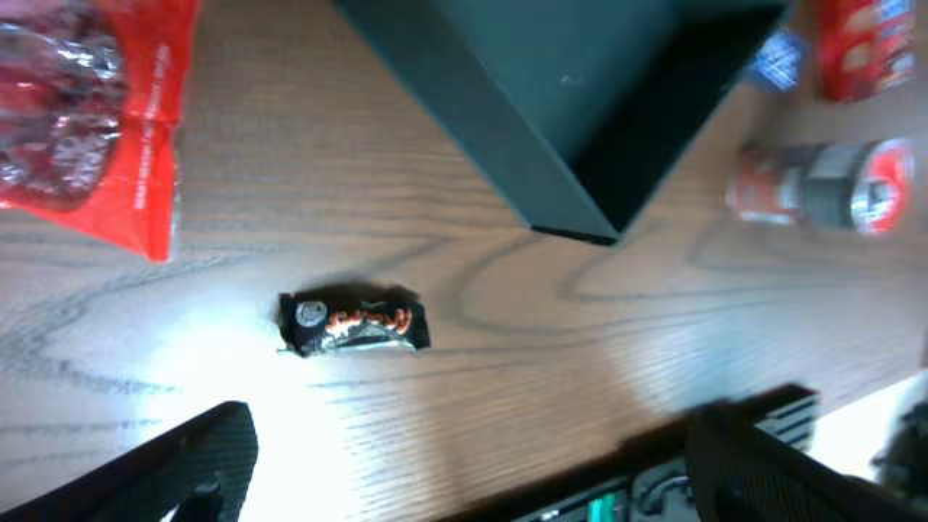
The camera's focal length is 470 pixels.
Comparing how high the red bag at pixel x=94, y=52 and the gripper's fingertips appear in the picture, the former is higher.
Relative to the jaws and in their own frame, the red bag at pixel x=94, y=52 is 5.2 inches to the left, 2.6 inches up and 4.4 inches forward.
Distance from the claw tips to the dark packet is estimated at 6.4 inches.
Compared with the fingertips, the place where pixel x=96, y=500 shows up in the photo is lower.
